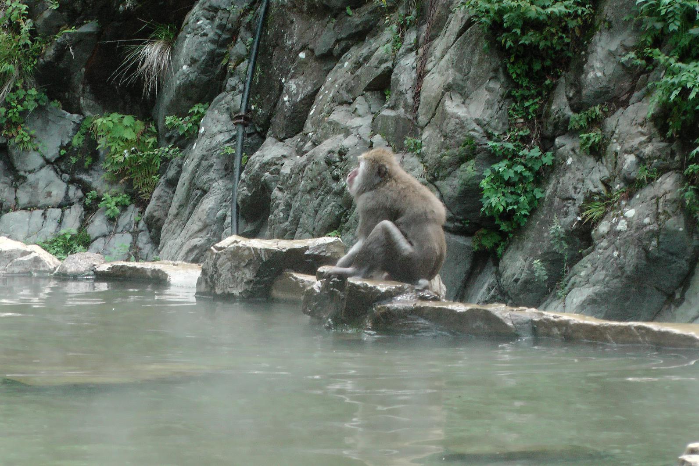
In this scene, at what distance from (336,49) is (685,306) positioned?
10.4 m

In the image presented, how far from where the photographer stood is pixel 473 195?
16.0m

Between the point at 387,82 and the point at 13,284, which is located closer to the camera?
the point at 13,284

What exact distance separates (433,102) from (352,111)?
3.10 metres

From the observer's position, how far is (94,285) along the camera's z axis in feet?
55.0

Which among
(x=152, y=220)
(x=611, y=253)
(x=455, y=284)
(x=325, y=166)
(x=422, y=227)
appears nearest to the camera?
(x=422, y=227)

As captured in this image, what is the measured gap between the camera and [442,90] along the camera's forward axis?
17156 mm

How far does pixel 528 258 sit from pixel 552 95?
2177 millimetres

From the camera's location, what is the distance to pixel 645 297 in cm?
1338

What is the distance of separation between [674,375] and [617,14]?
29.3ft

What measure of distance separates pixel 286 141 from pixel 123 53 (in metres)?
7.11

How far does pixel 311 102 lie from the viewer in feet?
74.5

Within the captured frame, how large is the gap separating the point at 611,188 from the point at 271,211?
7951 mm

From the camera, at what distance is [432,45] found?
18594 mm

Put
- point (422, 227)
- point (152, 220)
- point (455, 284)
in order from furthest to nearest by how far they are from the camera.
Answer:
point (152, 220)
point (455, 284)
point (422, 227)

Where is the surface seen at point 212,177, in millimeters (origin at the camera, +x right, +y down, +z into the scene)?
(-2393, -963, 24328)

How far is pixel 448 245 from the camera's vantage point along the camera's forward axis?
54.2 ft

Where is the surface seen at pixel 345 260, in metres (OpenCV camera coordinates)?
(-0.03, 0.23, 11.49)

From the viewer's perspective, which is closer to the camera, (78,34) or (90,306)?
(90,306)

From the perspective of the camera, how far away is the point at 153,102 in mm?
28969

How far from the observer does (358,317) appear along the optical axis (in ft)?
34.3

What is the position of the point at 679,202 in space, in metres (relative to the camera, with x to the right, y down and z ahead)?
(3.06, -0.29, 12.92)

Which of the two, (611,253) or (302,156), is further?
(302,156)
